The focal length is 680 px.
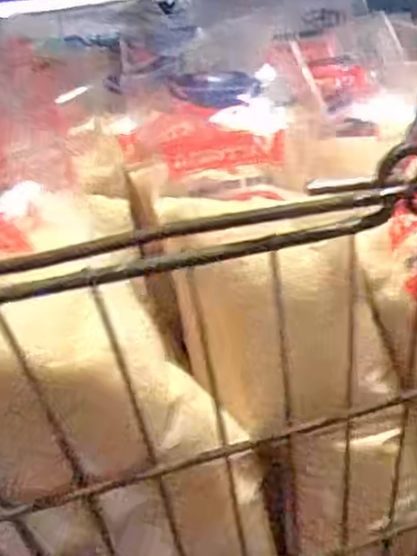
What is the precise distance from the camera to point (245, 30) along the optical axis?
47.2cm

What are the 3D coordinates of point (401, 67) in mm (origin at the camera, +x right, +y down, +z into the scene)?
(108, -117, 365)

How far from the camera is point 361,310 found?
255 mm

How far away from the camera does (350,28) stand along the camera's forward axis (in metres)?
0.378

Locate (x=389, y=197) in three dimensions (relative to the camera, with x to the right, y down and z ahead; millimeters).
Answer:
(47, -21, 174)

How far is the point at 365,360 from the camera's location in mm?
261

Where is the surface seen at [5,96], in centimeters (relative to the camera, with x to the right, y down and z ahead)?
(-13.2, -11.8, 43.5)

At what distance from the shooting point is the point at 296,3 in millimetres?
475

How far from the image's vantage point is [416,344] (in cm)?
26.5

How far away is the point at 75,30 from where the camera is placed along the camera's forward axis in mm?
441

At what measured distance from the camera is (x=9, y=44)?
1.408 feet

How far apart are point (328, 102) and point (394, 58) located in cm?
5.3

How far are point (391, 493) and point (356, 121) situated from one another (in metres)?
0.184

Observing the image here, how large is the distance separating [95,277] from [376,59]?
26.2 cm

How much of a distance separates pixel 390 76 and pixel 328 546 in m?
0.237

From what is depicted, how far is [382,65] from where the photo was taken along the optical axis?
362 mm

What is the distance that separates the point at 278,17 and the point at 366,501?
0.337 metres

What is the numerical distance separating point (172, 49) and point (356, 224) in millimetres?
335
